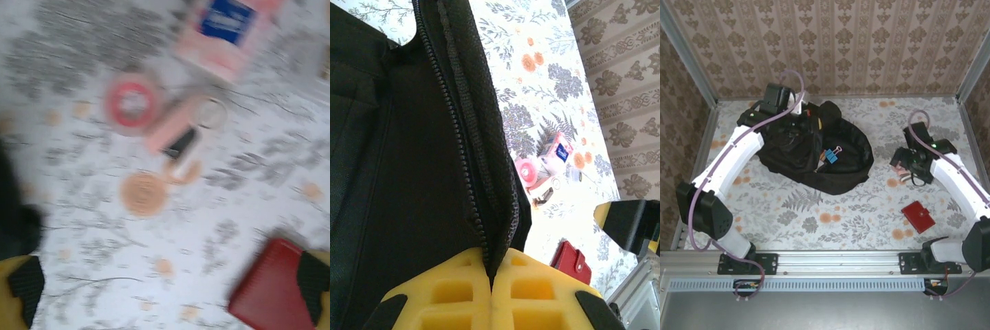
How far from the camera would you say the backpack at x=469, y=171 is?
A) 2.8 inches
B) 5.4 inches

A

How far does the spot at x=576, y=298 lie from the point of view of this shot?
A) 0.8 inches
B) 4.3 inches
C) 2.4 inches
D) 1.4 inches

C

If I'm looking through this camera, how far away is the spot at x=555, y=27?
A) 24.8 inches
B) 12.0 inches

A

